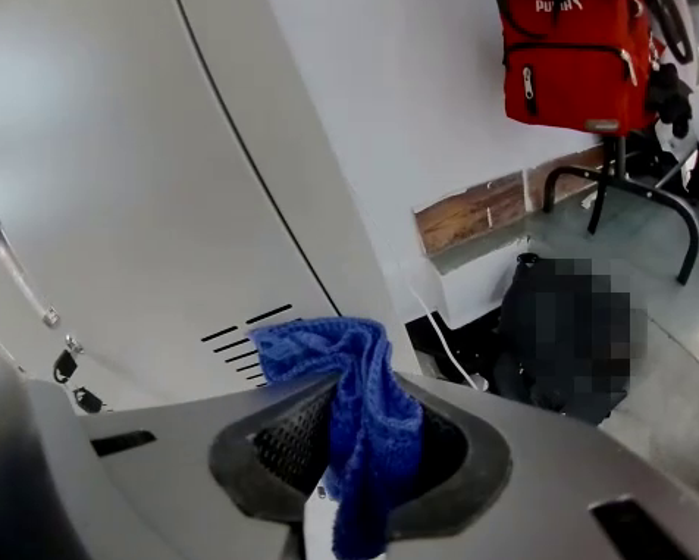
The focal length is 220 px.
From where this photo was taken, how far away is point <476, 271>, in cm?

I'd estimate 52.9 cm.

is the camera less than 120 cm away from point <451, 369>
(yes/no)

Yes

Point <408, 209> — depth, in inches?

Roughly 20.7 in from the viewpoint.

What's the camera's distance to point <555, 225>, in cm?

I'd estimate 46.0 cm.

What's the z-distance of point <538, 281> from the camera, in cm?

38.9 cm, roughly.

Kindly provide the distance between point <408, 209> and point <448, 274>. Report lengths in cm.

Straight line: 19.3 cm.

